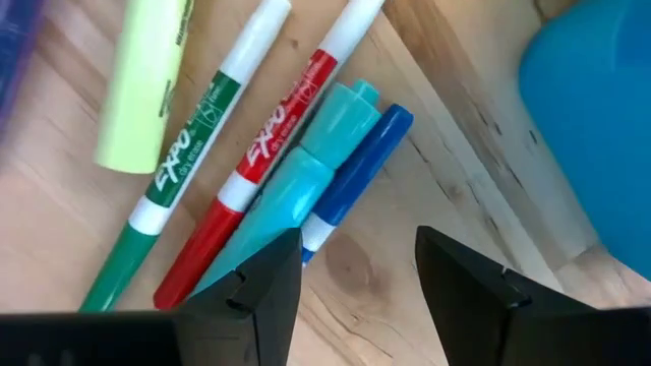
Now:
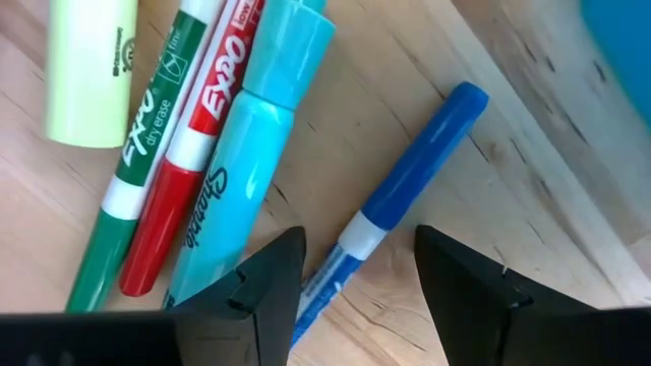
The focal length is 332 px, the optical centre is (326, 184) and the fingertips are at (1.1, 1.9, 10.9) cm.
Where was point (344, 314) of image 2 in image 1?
[325, 323]
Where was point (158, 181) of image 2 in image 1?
[205, 214]
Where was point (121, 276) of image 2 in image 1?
[157, 290]
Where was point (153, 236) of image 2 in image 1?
[192, 259]
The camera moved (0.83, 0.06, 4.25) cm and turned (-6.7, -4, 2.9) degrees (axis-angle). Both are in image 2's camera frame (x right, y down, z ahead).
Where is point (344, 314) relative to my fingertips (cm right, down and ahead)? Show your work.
In image 1: (325, 323)
Lens distortion: small
Corrected for the turn = (325, 323) rotated by (6.7, 4, -2.9) degrees = (354, 279)
Parallax in y = 279 - 314 = -35 px
Pixels from centre = 279 - 184 = 95 px
Depth = (focal length * move down - pixels from centre * move ahead) / parallax = (332 * 0.06 - 95 * 4.25) / (-35) = (19.92 - 403.75) / (-35) = -383.83 / (-35) = 11.0 cm
Right of the camera = (x - centre x) * depth / focal length = (344 - 326) * 11.0 / 332 = 0.6 cm
Down from the camera = (y - centre y) * depth / focal length = (314 - 184) * 11.0 / 332 = 4.3 cm
From the fingertips = (right, down, depth) - fingertips = (0.6, 4.3, 11.0) - (1.1, 1.9, 10.9) = (-0.5, 2.4, 0.1) cm
Between the fingers? no
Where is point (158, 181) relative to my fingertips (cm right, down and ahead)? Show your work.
In image 1: (205, 214)
Lens distortion: small
Corrected for the turn = (205, 214) rotated by (6.7, 4, -2.9) degrees = (232, 180)
Parallax in x = 232 - 158 = 74 px
Pixels from centre = 232 - 326 = -94 px
Depth = (focal length * move right - pixels from centre * move ahead) / parallax = (332 * 0.83 - (-94) * 4.25) / 74 = (275.56 - (-399.5)) / 74 = 675.06 / 74 = 9.1 cm
Right of the camera = (x - centre x) * depth / focal length = (158 - 326) * 9.1 / 332 = -4.6 cm
Down from the camera = (y - centre y) * depth / focal length = (181 - 184) * 9.1 / 332 = -0.1 cm
From the fingertips = (right, down, depth) - fingertips = (-4.6, -0.1, 9.1) - (1.1, 1.9, 10.9) = (-5.7, -2.0, -1.8) cm
Between the fingers? no
